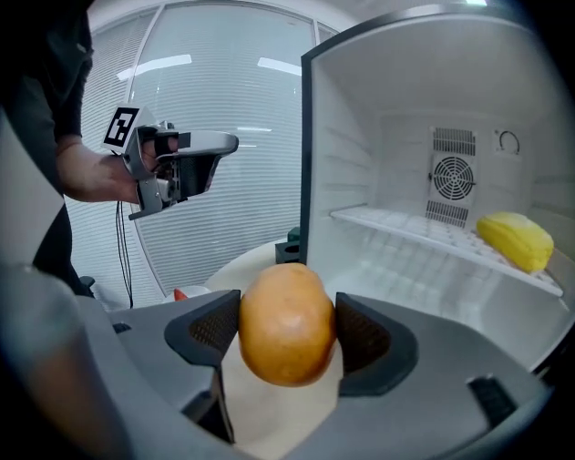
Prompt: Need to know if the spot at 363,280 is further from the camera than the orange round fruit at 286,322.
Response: Yes.

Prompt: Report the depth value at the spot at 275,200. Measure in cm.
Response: 78.4 cm.

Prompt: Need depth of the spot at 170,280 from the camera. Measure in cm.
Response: 66.8 cm.

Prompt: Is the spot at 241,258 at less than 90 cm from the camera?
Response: Yes.

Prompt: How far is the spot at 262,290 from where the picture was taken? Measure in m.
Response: 0.079 m.

